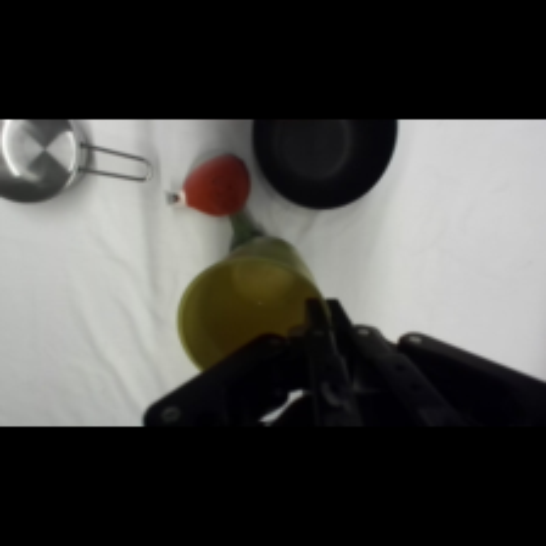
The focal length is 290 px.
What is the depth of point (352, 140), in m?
0.408
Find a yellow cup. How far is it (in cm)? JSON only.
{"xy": [240, 313], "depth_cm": 20.8}
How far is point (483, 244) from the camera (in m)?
0.476
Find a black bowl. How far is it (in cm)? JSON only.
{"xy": [325, 159], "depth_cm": 41.5}
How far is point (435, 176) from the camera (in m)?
0.440
